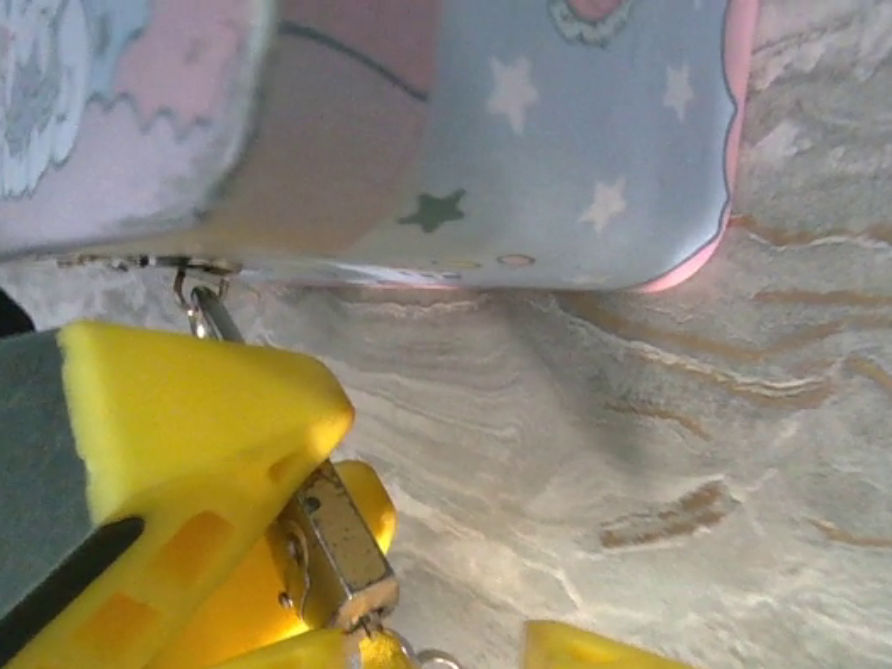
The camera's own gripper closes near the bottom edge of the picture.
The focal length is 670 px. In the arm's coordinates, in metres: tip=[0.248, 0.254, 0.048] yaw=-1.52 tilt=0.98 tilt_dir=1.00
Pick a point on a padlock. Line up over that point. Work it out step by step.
Padlock: pixel (333, 545)
Spot straight below the gripper: (436, 659)
Gap right in the picture ≈ -0.008 m
Gap up in the picture ≈ 0.016 m
Picture right, in the arm's axes = (cos(yaw), sin(yaw)) = (cos(-1.52), sin(-1.52)) = (0.051, -0.999)
Picture up, in the arm's axes = (-sin(yaw), cos(yaw)) = (0.999, 0.051)
Move = gap right × picture right + gap up × picture up = -0.008 × (0.051, -0.999) + 0.016 × (0.999, 0.051) = (0.016, 0.009) m
Goal = tip + move = (0.248, 0.254) + (0.016, 0.009) = (0.264, 0.263) m
Distance to move = √(0.016² + 0.009²) = 0.018 m
Lined up to begin with (within 0.02 m)? 0.018 < 0.02, so yes
